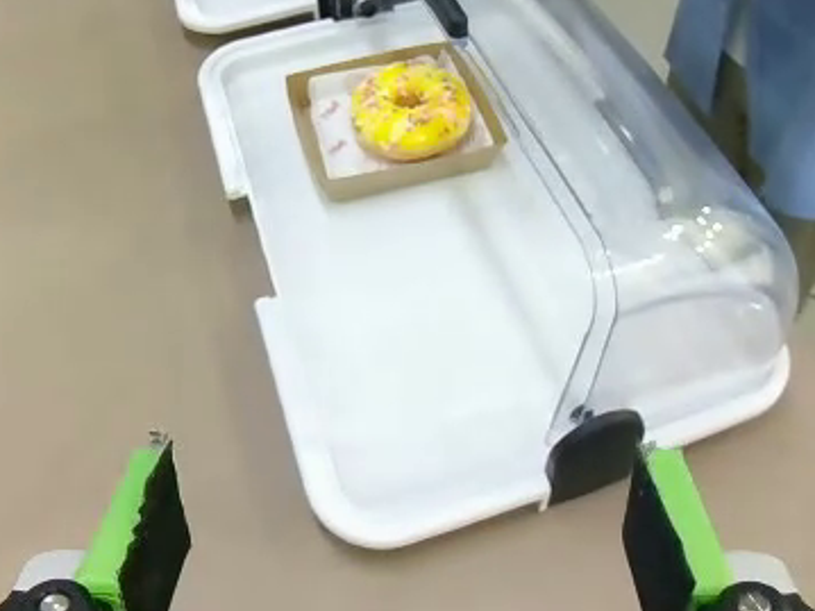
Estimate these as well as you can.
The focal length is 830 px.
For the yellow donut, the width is 92mm.
